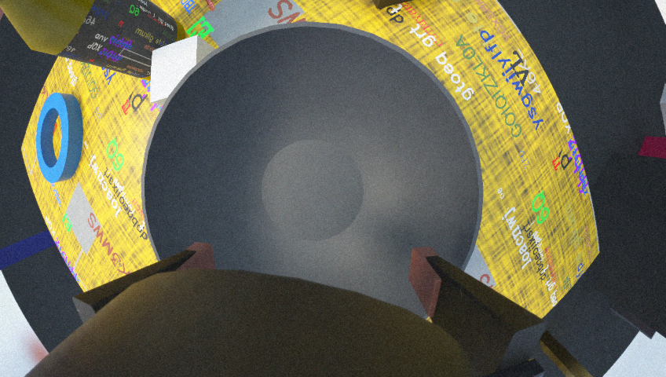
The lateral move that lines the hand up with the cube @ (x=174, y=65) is 4in left.
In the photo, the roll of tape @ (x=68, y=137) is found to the left of the gripper.
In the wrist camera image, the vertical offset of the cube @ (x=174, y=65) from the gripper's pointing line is 4in up.
